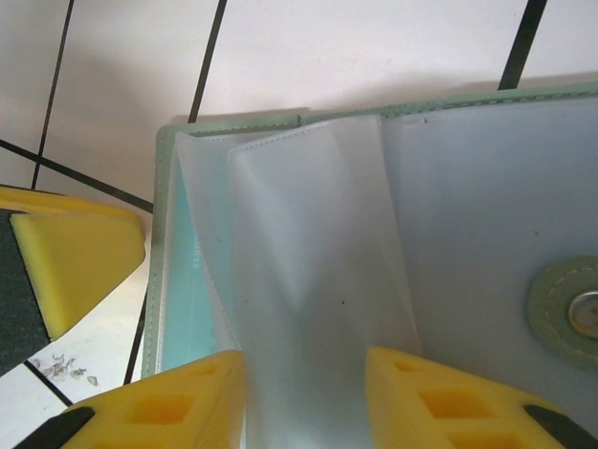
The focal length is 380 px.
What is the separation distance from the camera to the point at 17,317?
9.4 cm

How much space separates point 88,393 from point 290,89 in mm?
155

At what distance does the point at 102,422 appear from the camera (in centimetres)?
6.0

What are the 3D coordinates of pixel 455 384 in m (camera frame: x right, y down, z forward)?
(0.029, 0.030, 0.070)

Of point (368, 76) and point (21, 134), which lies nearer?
point (368, 76)

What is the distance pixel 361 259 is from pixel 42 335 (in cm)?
8.6

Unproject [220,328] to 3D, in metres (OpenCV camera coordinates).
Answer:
(-0.026, 0.034, 0.124)

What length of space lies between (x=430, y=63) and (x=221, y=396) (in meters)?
0.094

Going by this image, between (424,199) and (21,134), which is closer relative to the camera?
(424,199)

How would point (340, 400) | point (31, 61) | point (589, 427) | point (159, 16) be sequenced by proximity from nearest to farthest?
1. point (589, 427)
2. point (340, 400)
3. point (159, 16)
4. point (31, 61)

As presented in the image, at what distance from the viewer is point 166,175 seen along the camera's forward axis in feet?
0.471

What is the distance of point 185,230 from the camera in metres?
0.137

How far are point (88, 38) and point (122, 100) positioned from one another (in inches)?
1.69

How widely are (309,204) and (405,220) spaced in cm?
2.6

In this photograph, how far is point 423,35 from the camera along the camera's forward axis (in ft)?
0.330

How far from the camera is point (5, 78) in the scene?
0.695ft

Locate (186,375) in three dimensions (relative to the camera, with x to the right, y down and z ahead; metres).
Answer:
(-0.023, 0.030, 0.075)

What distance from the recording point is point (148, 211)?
0.149 meters

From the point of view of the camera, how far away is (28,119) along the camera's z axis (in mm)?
198

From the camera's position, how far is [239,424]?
0.086 meters

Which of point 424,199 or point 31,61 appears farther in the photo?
point 31,61

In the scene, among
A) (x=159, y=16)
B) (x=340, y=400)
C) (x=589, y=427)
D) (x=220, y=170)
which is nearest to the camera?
(x=589, y=427)

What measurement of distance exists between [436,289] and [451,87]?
52 mm
